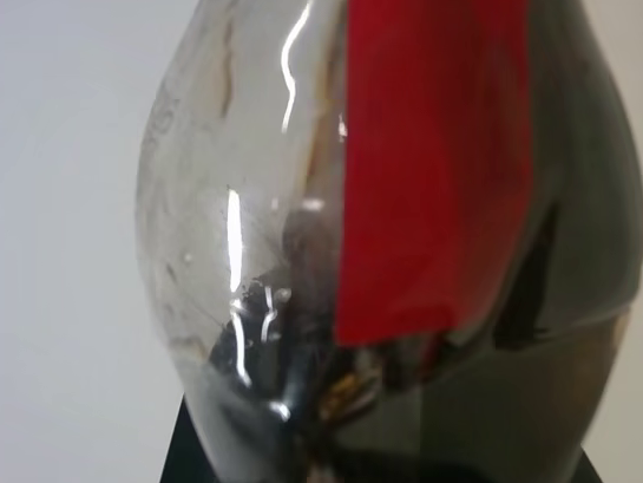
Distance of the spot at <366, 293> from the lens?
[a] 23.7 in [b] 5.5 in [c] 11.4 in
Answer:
[b] 5.5 in
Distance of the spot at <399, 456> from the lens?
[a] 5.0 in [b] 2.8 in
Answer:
[b] 2.8 in
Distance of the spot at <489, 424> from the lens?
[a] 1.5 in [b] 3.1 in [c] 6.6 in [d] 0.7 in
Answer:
[b] 3.1 in
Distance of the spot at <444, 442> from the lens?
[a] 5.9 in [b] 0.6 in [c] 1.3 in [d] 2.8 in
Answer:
[d] 2.8 in
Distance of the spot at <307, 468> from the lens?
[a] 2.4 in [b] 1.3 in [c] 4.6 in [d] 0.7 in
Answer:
[a] 2.4 in
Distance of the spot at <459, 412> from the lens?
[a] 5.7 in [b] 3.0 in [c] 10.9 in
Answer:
[b] 3.0 in
